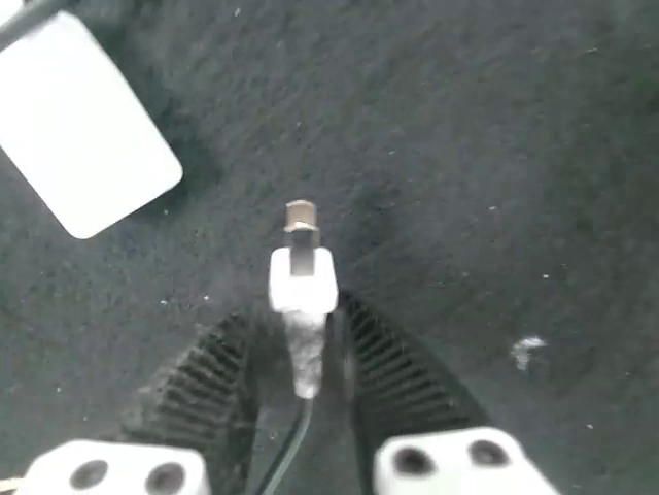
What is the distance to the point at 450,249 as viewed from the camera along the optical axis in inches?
5.90

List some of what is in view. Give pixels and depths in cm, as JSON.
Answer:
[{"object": "plug", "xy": [303, 279], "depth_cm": 11.6}, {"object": "socket block", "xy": [87, 129], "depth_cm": 12.1}]

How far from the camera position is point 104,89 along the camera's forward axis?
11.9 centimetres

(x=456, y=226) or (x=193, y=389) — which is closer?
(x=193, y=389)

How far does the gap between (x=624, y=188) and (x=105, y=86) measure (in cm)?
15.2

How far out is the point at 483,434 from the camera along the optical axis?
0.077 m

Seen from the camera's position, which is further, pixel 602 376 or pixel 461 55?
pixel 602 376

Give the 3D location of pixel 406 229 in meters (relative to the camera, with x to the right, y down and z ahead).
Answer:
(0.026, -0.004, 0.147)

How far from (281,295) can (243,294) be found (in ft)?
0.129

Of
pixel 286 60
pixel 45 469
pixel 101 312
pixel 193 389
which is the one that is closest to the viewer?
pixel 45 469

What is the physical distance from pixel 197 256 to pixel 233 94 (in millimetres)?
51

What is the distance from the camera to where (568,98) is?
0.135 metres

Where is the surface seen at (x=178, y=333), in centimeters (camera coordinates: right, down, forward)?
(-4.9, 3.1, 15.7)

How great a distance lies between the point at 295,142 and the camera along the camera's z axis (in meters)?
0.136

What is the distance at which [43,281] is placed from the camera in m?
0.149

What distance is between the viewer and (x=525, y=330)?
162mm

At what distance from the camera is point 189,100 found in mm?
131

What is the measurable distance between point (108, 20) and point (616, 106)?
0.469ft
